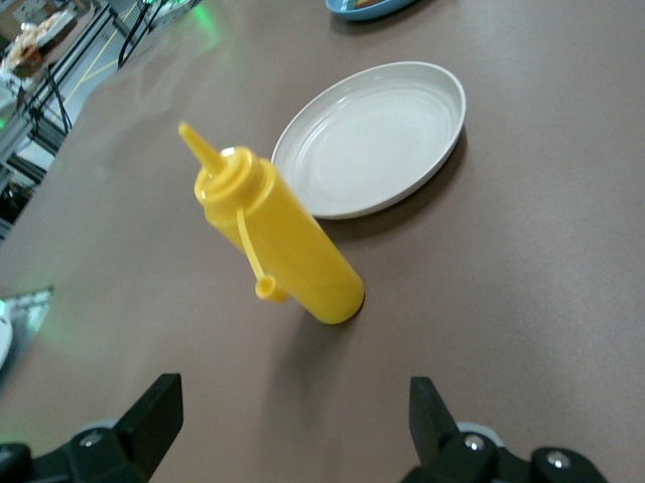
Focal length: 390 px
I need to know which of point 313,23 and the cream plate is farther from the camera. Answer in JSON. Answer: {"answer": "point 313,23"}
Check whether the camera can see a bottle. Answer in JSON. Answer: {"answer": true}
Give me the range from the camera to point 309,16. (Unit: millimeters) A rough figure will do. Answer in JSON. Answer: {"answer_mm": 638}
Estimate depth: point 228,310. (Unit: millimeters) A rough figure will do. Answer in JSON. Answer: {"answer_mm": 359}
